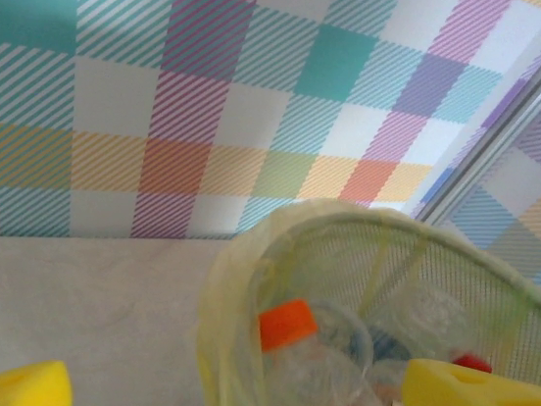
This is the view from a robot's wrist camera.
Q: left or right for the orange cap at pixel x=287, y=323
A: right
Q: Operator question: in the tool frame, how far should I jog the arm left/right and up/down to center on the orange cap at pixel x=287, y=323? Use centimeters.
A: right: 2.7; down: 5.0
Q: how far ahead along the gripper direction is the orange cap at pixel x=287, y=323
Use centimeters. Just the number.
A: 8.4
